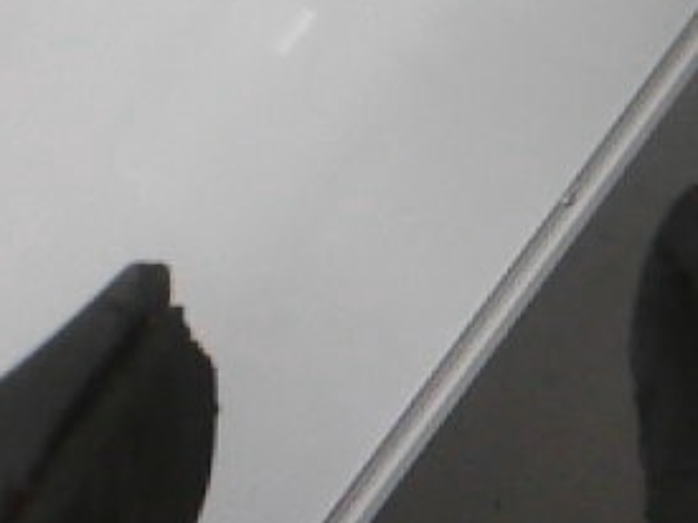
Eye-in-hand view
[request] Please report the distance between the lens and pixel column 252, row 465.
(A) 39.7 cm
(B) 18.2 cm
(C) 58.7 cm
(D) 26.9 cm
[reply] (A)
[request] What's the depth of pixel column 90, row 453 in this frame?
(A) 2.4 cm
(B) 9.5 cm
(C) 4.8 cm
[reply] (B)
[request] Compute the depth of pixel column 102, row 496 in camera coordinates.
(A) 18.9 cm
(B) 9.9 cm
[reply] (B)
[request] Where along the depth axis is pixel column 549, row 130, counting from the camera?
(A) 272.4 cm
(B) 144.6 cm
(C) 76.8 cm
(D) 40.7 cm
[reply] (D)
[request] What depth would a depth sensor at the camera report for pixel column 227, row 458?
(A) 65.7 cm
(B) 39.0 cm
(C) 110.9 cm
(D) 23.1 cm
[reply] (B)
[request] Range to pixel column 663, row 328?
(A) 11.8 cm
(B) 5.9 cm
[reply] (A)
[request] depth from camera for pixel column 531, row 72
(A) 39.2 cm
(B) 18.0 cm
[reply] (A)
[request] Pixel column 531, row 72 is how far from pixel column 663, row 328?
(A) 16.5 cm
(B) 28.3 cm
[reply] (B)
